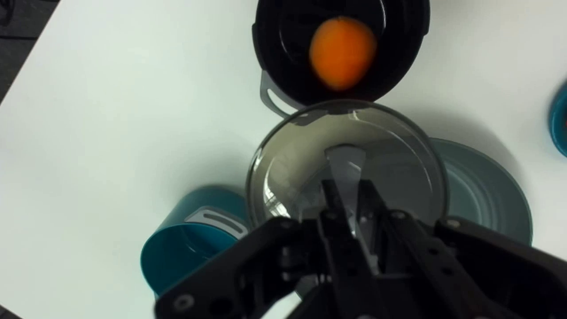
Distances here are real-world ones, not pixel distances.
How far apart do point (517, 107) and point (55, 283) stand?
0.605 metres

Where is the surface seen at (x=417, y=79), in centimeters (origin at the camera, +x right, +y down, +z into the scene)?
(12.5, -7.6, 30.8)

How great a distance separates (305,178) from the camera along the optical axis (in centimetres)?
18.1

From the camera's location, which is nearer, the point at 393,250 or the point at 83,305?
the point at 393,250

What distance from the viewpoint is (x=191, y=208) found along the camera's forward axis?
0.319 m

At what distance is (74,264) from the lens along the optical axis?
439mm

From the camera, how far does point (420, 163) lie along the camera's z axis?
0.176 meters

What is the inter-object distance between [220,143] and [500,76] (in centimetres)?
28.0

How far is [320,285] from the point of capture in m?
0.094

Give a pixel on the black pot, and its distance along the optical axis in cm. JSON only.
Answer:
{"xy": [279, 79], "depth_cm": 24.3}

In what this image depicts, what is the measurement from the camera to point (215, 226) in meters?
0.291

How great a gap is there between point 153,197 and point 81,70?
155 millimetres

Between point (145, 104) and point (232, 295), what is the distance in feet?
0.984

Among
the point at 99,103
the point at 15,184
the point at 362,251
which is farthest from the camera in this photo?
the point at 15,184

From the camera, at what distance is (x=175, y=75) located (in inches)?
12.79

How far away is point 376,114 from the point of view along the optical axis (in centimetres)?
17.3

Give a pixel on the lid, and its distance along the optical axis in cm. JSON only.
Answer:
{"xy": [399, 163], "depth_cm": 17.7}

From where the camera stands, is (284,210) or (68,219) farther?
(68,219)

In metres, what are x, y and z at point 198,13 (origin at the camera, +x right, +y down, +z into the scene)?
(-0.079, -0.135, 0.300)
